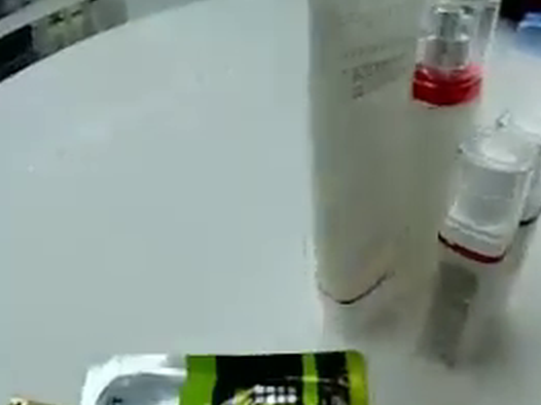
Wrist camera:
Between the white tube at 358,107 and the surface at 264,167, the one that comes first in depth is the white tube at 358,107.
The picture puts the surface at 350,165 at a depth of 158mm.
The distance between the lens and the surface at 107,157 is 418mm.
